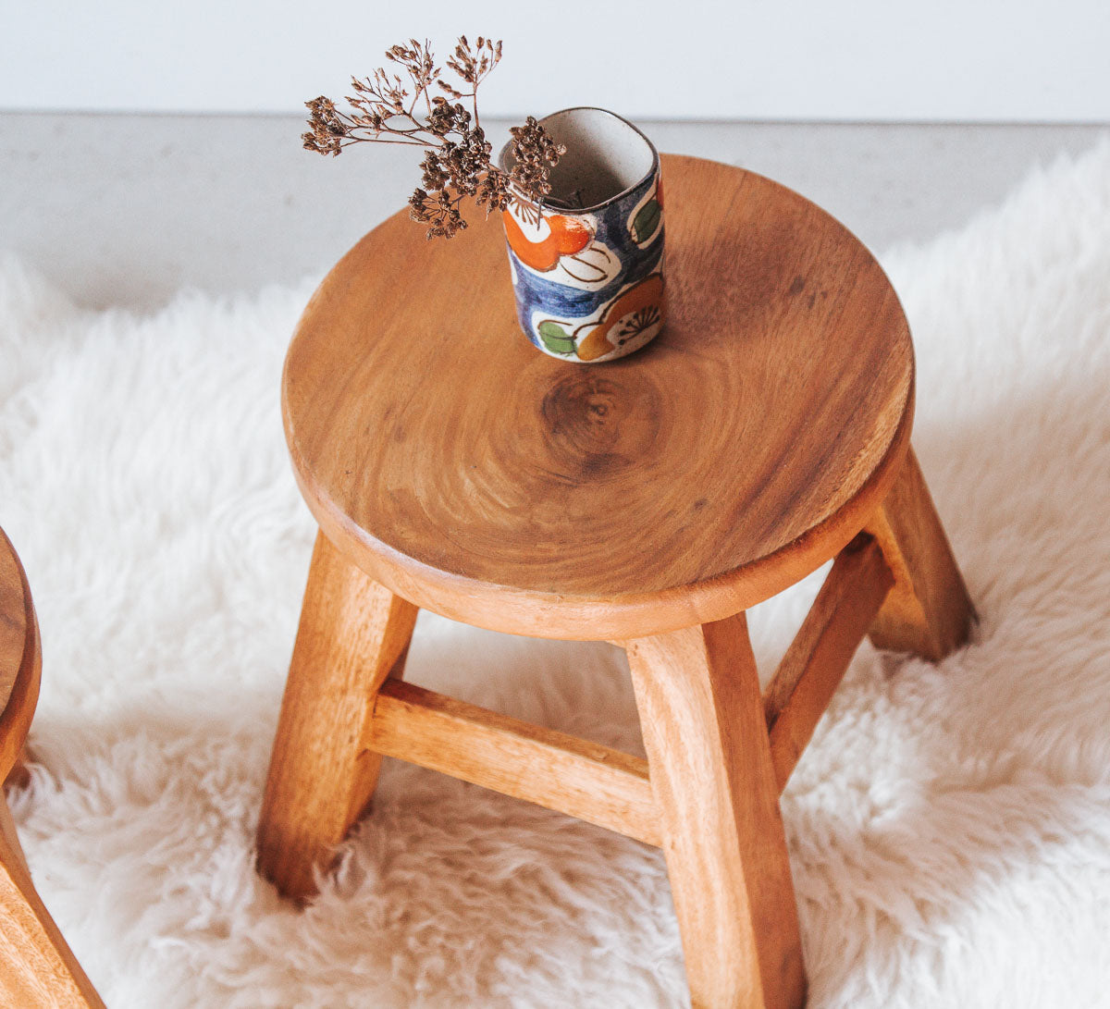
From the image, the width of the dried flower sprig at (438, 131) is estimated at 0.10 meters.
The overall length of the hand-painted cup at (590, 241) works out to 0.10 meters.
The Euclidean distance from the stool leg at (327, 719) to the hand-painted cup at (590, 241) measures 0.27 meters.
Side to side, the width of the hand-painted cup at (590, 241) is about 0.06 meters.
